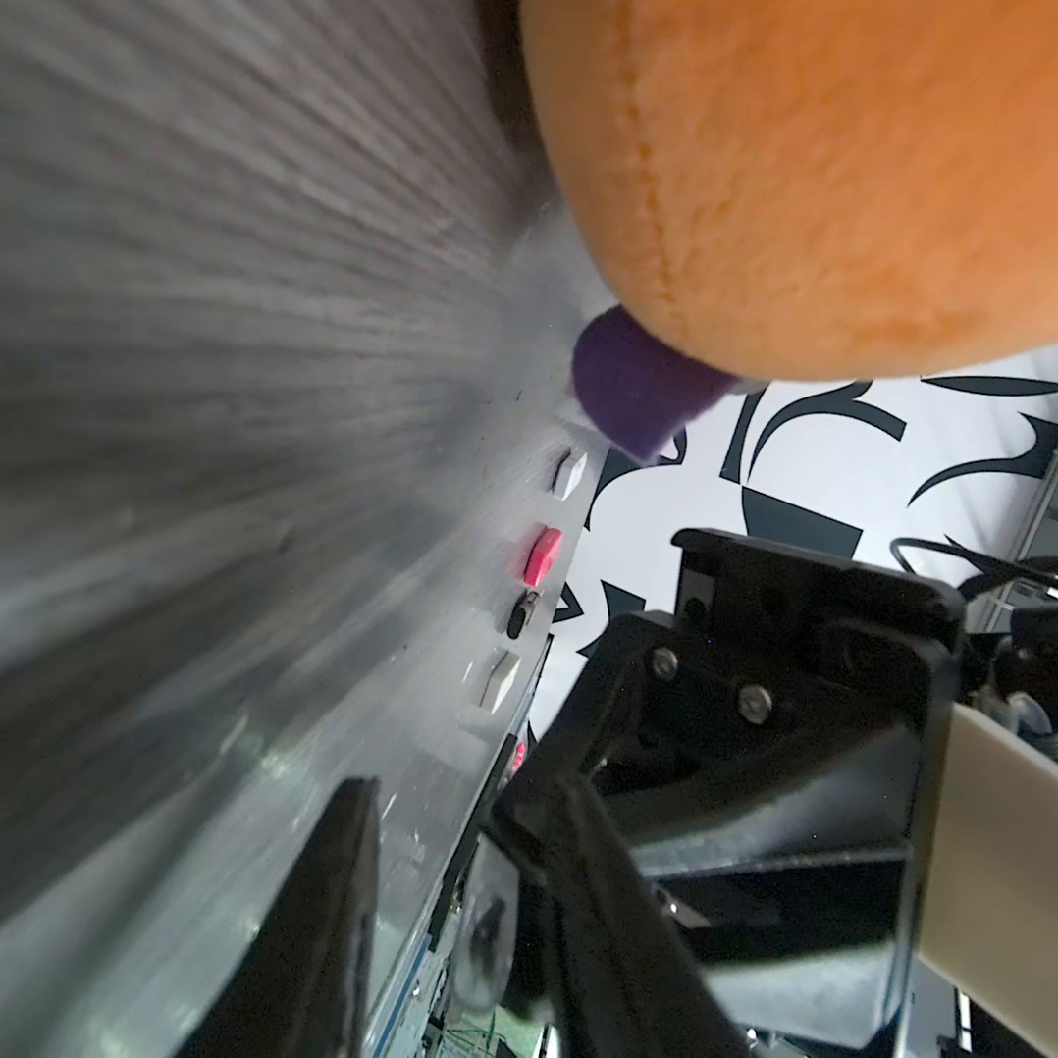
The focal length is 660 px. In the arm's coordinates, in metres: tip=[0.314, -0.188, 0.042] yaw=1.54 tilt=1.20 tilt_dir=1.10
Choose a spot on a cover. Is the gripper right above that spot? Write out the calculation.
Cover: at (482, 931)
Where the gripper would land: (287, 738)
Gap right in the picture ≈ -0.009 m, ignoring height (the point only appears right of the landing spot because of the viewpoint)
Gap up in the picture ≈ -0.014 m
Picture right, in the arm's axes = (cos(yaw), sin(yaw)) = (cos(1.54), sin(1.54)) = (0.031, 1.000)
Picture up, in the arm's axes = (-sin(yaw), cos(yaw)) = (-1.000, 0.031)
Move = gap right * picture right + gap up * picture up = -0.009 * (0.031, 1.000) + (-0.014) * (-1.000, 0.031) = (0.014, -0.009) m
Target = tip + move = (0.314, -0.188) + (0.014, -0.009) = (0.328, -0.197) m
Distance to move = sqrt(0.014^2 + (-0.009)^2) = 0.017 m
Lined up (within 0.02 m)? 0.017 < 0.02, so yes
